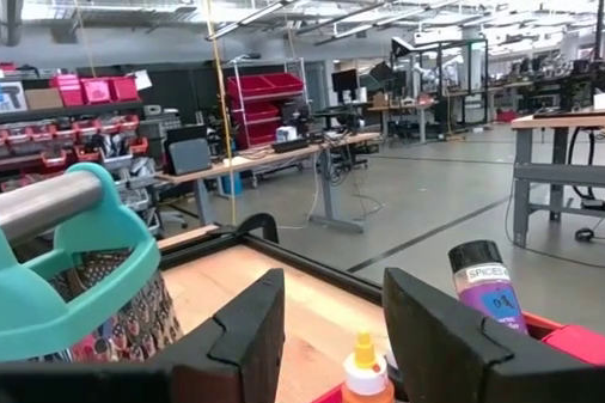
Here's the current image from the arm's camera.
Operator: Which is nearer the fingertip pads, the dark-capped spice bottle near column 484, row 285 or the orange nozzle near column 366, row 389?
Robot: The orange nozzle.
